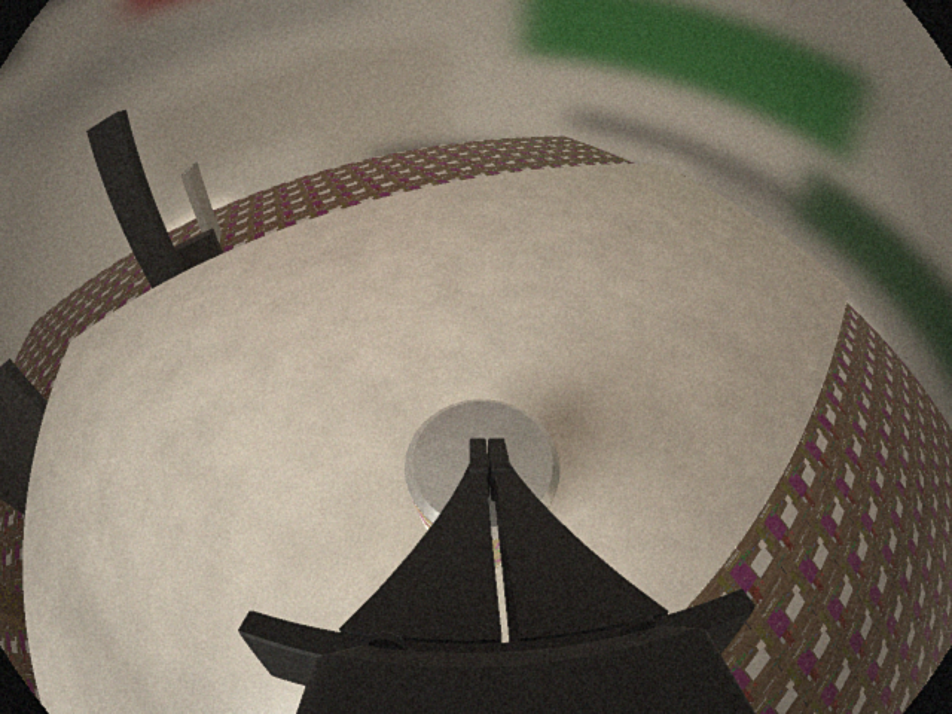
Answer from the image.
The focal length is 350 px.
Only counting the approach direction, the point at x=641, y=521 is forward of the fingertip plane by 8 centimeters.
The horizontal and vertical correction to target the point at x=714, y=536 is 19 centimeters to the right and 13 centimeters down.
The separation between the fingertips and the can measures 2 centimeters.
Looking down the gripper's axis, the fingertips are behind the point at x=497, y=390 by 19 centimeters.
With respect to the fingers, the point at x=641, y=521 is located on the right.
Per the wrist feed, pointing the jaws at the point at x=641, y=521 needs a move down.
